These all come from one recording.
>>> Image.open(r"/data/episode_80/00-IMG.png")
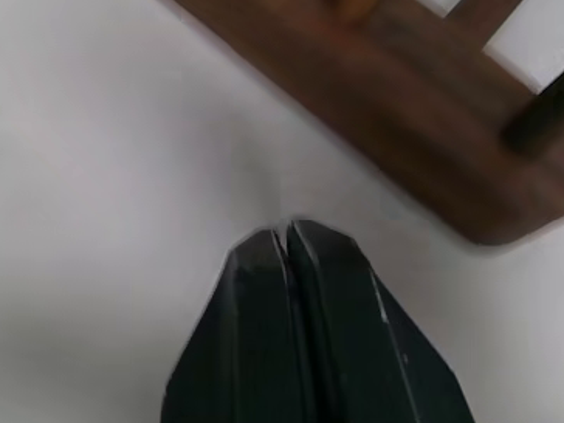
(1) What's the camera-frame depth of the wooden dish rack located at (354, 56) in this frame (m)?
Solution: Roughly 0.122 m from the viewpoint.
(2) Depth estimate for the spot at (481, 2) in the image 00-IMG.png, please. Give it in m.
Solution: Depth: 0.143 m.
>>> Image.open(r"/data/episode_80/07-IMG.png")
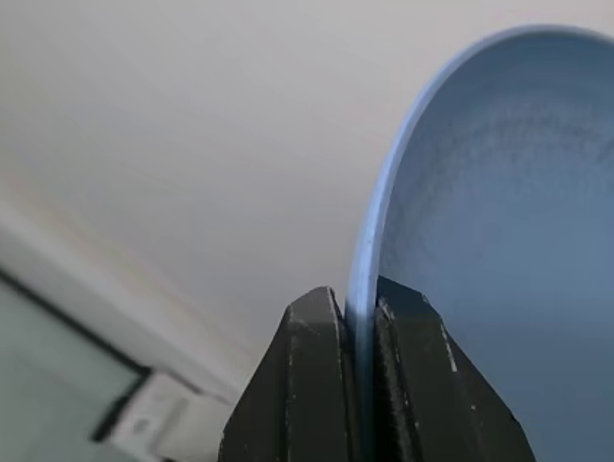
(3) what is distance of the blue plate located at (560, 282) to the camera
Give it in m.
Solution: Roughly 0.156 m from the viewpoint.
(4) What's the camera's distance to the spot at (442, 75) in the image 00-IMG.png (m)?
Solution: I'd estimate 0.127 m.
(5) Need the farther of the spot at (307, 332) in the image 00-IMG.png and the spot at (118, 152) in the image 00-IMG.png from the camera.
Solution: I think the spot at (118, 152) in the image 00-IMG.png.
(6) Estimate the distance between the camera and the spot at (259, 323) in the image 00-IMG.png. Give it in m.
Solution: Roughly 0.068 m from the viewpoint.
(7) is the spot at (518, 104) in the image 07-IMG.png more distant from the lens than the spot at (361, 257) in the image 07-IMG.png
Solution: Yes.
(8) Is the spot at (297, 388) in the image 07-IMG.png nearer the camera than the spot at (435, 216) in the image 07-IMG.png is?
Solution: Yes.
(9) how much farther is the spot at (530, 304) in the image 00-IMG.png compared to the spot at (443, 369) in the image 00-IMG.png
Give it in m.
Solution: My estimate is 0.045 m.
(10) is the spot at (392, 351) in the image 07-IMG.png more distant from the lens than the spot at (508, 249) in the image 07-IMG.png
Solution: No.
